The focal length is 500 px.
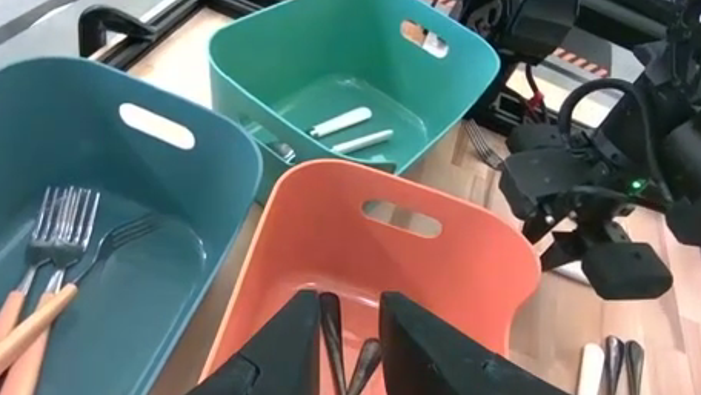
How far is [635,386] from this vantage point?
1.457ft

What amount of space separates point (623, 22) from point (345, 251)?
2.548ft

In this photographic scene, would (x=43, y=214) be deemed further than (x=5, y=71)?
Yes

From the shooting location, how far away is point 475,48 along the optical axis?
536 mm

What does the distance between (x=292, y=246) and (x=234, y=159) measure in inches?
3.15

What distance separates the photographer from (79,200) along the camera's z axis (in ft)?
1.239

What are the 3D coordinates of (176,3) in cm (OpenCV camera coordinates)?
(-21.2, -23.4, 59.7)

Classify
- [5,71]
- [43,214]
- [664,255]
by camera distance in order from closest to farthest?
1. [5,71]
2. [43,214]
3. [664,255]

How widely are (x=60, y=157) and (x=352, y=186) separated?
0.747 ft

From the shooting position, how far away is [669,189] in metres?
0.348

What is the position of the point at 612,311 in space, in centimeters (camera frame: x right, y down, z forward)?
(25.6, 11.2, 50.5)

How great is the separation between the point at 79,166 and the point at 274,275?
178 mm

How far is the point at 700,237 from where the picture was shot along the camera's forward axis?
334 millimetres

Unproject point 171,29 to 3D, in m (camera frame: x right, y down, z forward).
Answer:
(-0.213, -0.198, 0.582)

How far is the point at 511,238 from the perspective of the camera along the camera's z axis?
0.352 m

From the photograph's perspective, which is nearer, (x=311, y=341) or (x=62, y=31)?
(x=311, y=341)

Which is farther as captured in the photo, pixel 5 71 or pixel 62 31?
pixel 62 31

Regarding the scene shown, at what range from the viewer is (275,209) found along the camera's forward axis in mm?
312

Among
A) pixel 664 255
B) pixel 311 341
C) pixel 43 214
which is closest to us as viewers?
pixel 311 341

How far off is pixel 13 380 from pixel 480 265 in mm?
319

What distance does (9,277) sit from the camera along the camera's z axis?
12.89 inches

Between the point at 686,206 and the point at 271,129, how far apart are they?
27.8 cm

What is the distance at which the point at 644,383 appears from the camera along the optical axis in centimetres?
45.7
